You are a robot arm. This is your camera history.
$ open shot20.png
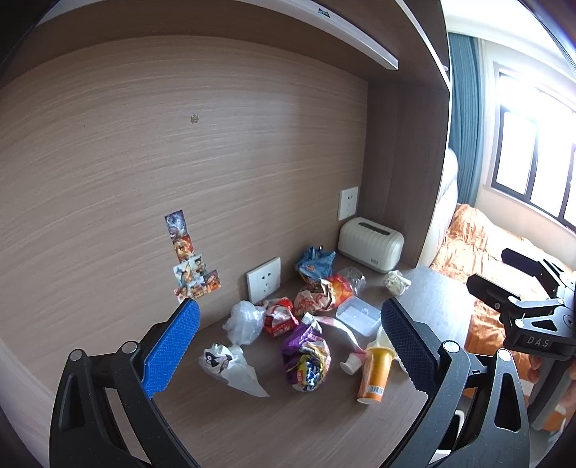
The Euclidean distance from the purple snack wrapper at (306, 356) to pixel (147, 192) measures 0.301m.
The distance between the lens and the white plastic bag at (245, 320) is 0.330m.
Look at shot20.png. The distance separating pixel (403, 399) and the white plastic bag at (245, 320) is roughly 0.296m.
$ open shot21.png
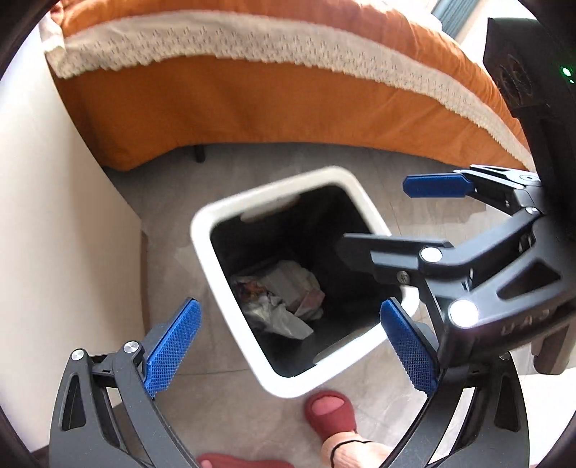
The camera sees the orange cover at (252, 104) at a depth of 0.366m.
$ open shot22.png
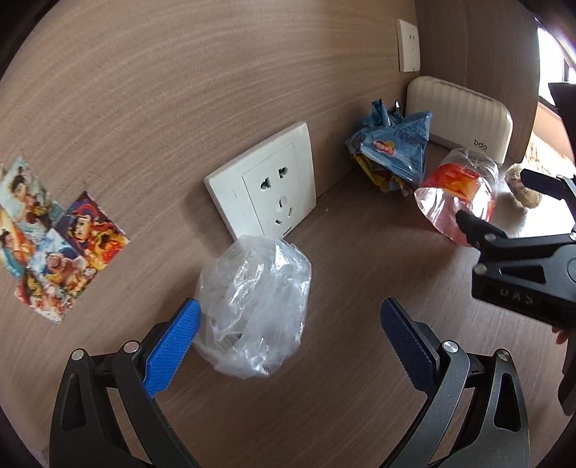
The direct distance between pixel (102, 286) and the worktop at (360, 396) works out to 0.166m.
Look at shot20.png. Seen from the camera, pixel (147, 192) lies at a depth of 0.235m.
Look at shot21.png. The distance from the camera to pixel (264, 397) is 0.402m.
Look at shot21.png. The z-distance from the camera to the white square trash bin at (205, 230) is 0.208m.
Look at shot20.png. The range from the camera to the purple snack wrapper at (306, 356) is 0.270m.
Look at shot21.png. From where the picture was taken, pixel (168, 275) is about 0.453m away.
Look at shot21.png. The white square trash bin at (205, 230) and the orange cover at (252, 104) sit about 0.297m from each other.
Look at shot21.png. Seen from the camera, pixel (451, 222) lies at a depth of 0.707m.
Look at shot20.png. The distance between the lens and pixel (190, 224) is 0.300m.
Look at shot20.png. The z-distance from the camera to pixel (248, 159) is 0.328m.
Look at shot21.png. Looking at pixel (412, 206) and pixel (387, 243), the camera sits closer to pixel (387, 243).
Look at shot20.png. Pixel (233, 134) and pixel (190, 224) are 0.145m apart.
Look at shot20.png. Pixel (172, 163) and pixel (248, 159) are 0.123m apart.
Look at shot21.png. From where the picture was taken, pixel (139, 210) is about 0.485m away.
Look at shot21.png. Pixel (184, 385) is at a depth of 0.374m.
